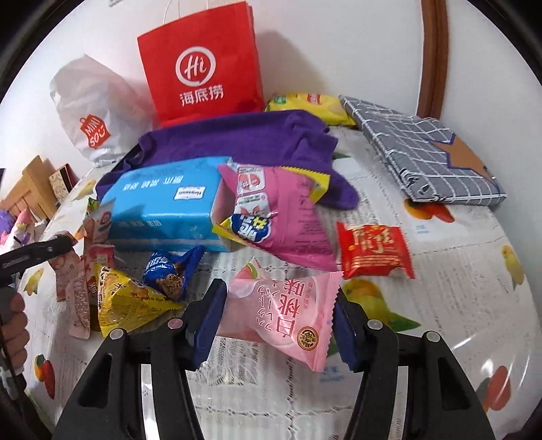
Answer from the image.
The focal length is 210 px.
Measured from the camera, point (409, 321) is 12.9 centimeters away.
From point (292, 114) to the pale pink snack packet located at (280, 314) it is 33.4 centimeters.
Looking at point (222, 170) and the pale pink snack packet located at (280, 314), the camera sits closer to the pale pink snack packet located at (280, 314).
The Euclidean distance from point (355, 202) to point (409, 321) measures 13.6 centimeters.
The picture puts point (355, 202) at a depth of 21.5 centimeters.
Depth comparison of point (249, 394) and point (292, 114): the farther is point (292, 114).
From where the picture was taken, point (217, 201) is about 15.8 centimeters away.
